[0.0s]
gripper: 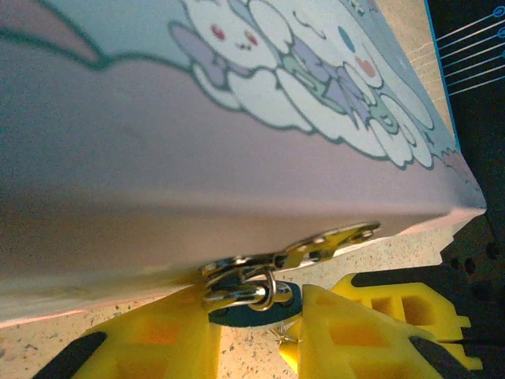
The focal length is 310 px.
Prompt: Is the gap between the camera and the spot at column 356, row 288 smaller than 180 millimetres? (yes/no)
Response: Yes.

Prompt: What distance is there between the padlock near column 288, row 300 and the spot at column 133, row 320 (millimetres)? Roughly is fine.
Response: Around 38 millimetres.

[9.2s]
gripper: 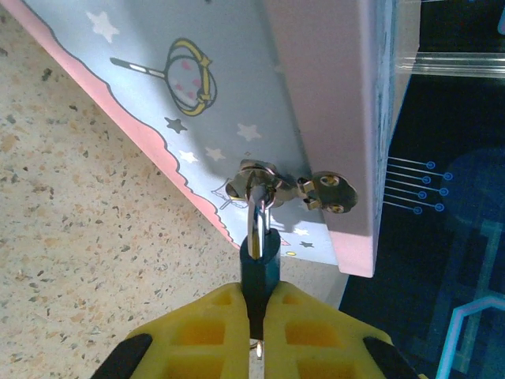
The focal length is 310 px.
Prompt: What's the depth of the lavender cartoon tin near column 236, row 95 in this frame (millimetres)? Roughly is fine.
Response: Around 70 millimetres.

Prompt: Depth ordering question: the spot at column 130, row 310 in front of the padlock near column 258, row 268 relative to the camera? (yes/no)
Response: No.

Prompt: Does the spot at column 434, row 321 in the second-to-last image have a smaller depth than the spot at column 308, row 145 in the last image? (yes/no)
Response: No.

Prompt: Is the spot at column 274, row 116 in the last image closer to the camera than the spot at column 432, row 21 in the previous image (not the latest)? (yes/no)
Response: Yes.

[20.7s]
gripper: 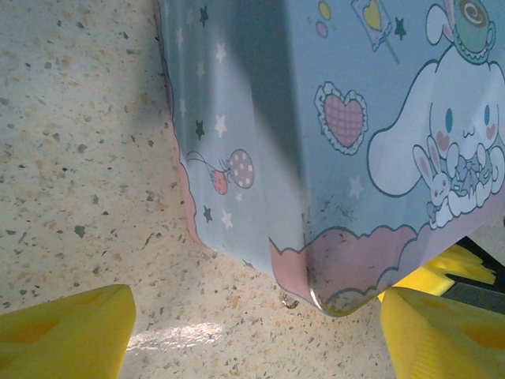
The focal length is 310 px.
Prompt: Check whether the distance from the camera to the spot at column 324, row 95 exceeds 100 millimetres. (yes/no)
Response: No.

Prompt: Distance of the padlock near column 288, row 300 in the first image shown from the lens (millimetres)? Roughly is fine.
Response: Around 80 millimetres.

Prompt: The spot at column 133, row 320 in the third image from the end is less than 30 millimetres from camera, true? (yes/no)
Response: No.

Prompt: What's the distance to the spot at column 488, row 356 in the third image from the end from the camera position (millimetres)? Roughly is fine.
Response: Around 96 millimetres.

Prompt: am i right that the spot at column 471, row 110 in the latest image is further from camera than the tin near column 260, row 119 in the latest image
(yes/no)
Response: Yes.

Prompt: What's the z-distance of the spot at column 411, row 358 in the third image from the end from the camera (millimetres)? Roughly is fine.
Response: Around 55 millimetres.

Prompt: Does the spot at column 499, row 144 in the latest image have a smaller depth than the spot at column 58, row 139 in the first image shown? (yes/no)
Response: No.

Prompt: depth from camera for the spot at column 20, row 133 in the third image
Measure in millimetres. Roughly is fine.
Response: Around 96 millimetres.

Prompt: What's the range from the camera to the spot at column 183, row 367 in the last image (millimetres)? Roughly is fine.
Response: Around 134 millimetres.

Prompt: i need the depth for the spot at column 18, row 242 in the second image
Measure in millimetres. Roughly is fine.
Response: Around 102 millimetres.

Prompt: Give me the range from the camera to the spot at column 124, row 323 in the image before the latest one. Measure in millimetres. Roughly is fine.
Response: Around 150 millimetres.

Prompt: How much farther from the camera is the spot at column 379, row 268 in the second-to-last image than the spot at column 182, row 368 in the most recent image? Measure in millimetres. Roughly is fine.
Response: 552 millimetres.

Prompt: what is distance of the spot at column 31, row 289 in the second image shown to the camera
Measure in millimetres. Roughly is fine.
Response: Around 109 millimetres.

